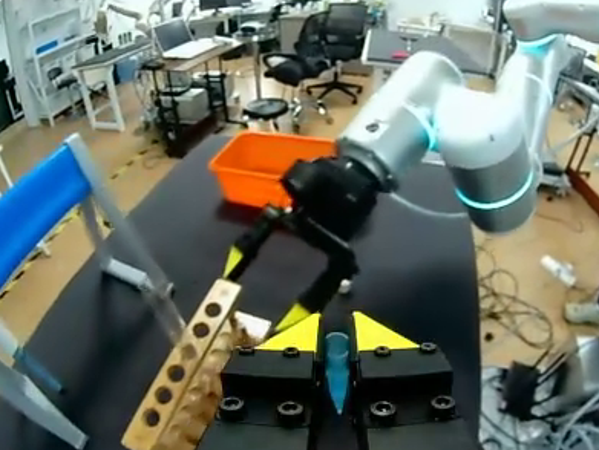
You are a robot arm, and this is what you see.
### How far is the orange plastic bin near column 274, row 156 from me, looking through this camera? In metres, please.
0.696 metres.

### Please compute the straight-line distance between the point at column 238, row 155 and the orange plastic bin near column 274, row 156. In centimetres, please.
8.1 centimetres.

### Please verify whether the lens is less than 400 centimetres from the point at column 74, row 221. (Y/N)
Y.

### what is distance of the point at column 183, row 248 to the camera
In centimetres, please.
56.4 centimetres.

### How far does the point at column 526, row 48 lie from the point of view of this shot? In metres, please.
0.414 metres.

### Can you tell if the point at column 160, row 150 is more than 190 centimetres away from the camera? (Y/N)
Y.

